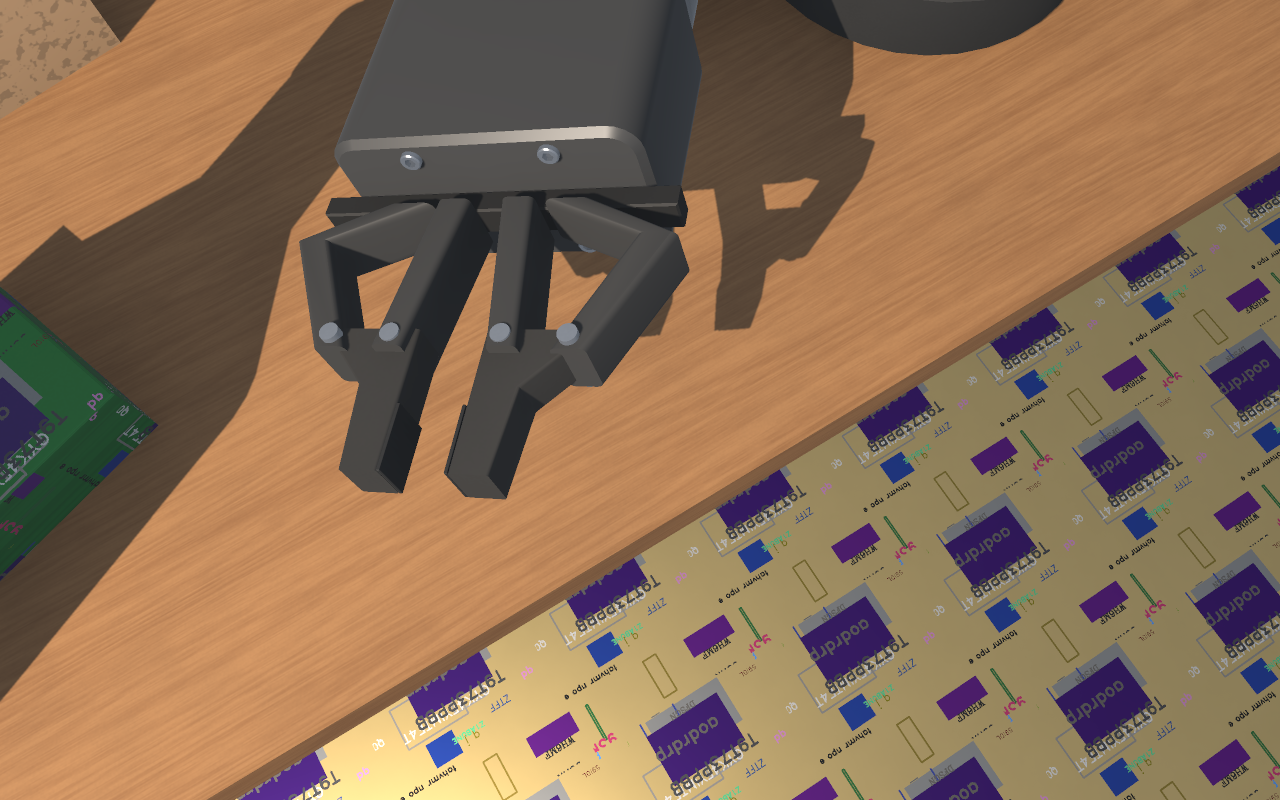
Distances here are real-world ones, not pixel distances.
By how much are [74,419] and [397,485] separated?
13.2 centimetres

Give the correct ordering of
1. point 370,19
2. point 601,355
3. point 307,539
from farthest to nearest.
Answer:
point 370,19 > point 307,539 > point 601,355

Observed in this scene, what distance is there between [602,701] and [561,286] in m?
0.951

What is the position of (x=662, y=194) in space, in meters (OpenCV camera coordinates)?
(0.005, -0.046, 0.230)

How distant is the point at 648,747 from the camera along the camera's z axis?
1.189 m

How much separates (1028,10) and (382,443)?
0.897ft

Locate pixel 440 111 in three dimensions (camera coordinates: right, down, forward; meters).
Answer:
(-0.046, -0.066, 0.236)

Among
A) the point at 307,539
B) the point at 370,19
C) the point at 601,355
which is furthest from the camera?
the point at 370,19

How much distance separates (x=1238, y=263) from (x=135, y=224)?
4.736 feet

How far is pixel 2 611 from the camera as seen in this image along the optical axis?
302mm

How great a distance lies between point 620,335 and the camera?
21.9 centimetres

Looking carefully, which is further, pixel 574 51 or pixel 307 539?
pixel 307 539

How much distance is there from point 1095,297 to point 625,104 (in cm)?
131.0

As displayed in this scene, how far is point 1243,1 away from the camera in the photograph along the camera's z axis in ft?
1.237

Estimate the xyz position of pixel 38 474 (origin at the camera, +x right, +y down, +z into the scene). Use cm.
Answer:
(-16.8, 2.1, 28.8)

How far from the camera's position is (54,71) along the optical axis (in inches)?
14.12

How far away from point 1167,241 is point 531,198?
4.596 ft

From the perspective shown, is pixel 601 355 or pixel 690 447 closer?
pixel 601 355

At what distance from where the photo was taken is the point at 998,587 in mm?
1251

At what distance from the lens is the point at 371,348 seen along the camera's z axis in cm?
22.6

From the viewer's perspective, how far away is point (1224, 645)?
1230 millimetres

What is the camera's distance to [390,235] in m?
0.247

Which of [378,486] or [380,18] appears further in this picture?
[380,18]
